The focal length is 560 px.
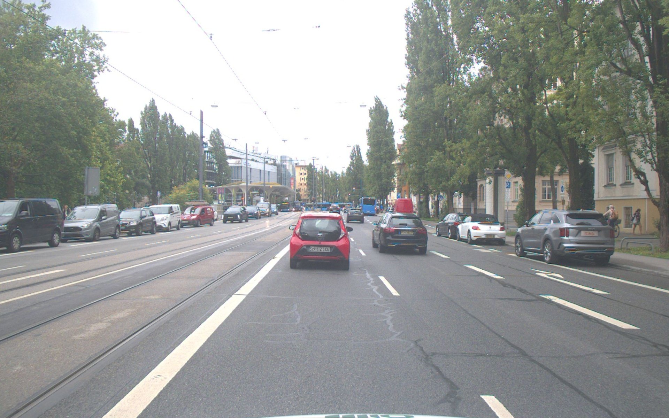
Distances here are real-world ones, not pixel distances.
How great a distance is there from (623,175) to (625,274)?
23.9 metres

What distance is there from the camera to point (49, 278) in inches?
488

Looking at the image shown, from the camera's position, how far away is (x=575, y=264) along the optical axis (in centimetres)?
1787

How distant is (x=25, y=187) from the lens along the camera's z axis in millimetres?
49493

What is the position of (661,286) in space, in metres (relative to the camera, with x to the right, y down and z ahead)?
(7.19, 1.71, 12.57)

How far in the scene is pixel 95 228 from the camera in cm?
2790

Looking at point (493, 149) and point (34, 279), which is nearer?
point (34, 279)

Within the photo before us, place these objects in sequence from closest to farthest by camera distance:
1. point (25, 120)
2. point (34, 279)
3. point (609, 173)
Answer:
1. point (34, 279)
2. point (609, 173)
3. point (25, 120)

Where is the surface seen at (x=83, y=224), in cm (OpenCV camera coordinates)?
(-1257, 89, 2752)

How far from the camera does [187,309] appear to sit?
8553mm

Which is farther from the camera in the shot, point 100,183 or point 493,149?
point 100,183

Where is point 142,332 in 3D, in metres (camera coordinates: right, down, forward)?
(-2.41, 1.48, 6.86)

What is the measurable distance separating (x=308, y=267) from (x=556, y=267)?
741 cm

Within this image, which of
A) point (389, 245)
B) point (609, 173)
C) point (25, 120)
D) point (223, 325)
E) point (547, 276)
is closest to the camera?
point (223, 325)

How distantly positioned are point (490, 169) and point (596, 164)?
898 centimetres

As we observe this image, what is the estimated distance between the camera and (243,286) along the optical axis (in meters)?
11.3

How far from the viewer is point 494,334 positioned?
717cm

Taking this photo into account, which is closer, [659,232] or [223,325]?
[223,325]

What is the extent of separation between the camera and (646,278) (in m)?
13.9

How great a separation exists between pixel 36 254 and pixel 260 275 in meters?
11.0

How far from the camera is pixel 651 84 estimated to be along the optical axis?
21489 millimetres

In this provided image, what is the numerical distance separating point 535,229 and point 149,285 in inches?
532

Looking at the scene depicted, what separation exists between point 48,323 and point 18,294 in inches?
114
